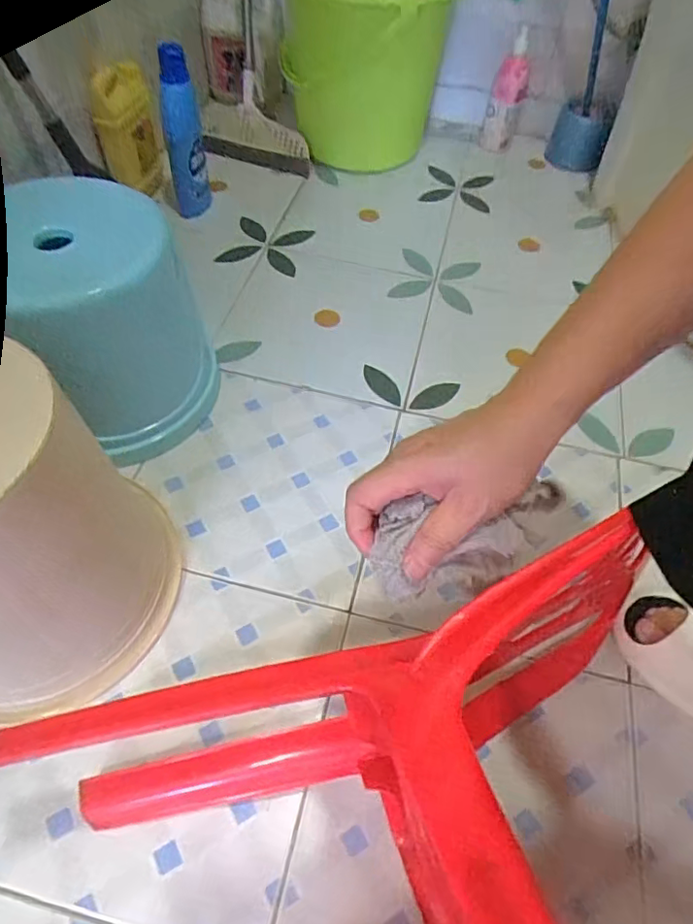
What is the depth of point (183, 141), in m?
0.926
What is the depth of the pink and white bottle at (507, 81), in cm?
117.7
